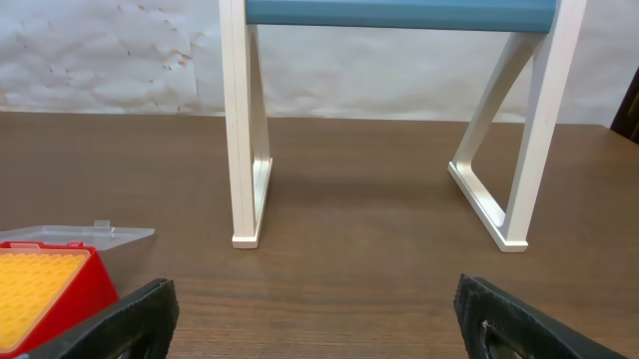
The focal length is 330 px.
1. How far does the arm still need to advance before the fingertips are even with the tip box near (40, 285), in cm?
9.5 cm
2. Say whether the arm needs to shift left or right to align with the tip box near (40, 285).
left
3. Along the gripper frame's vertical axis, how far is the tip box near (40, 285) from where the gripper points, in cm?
down by 10.6 cm
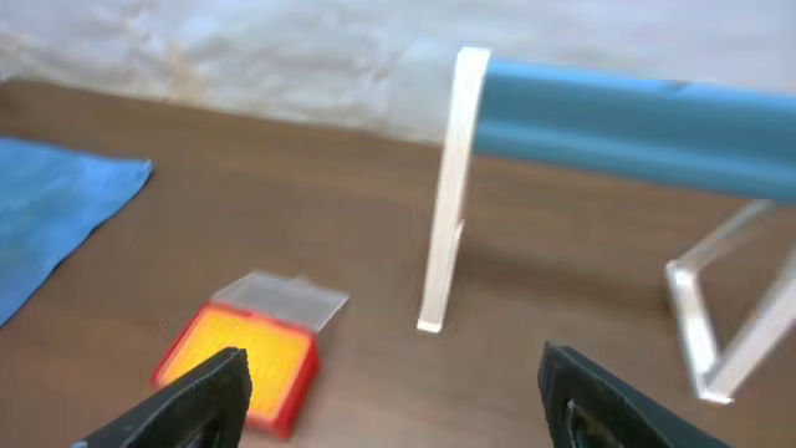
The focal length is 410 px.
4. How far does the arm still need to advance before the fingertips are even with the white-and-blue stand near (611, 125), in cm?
22.6 cm
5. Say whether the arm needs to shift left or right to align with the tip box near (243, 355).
left
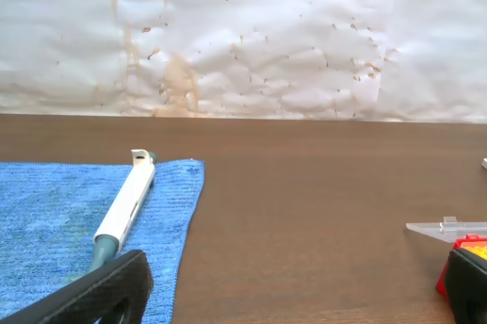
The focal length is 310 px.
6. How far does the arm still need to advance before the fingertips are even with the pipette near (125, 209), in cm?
17.8 cm
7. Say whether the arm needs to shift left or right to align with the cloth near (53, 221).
left
